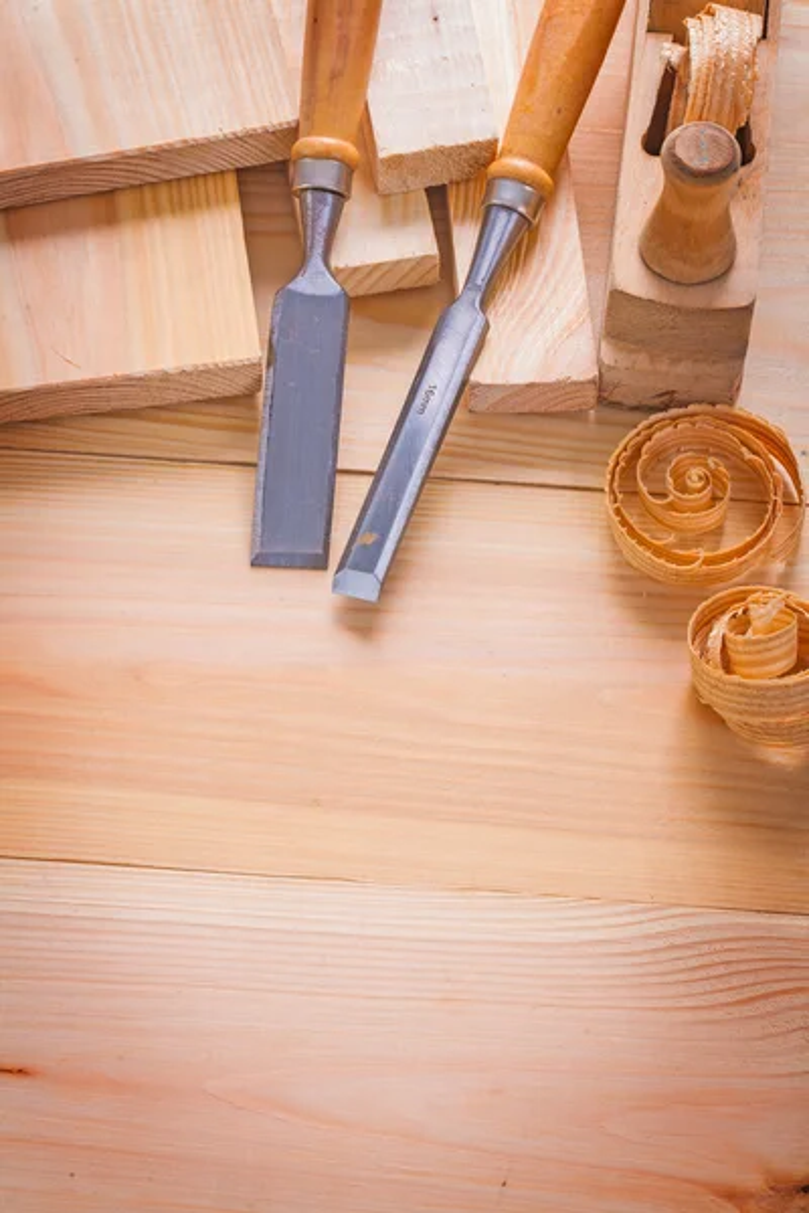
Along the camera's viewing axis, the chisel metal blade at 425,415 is 805 mm out.
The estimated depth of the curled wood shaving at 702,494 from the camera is 819 mm.
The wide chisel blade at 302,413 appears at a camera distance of 806 mm.
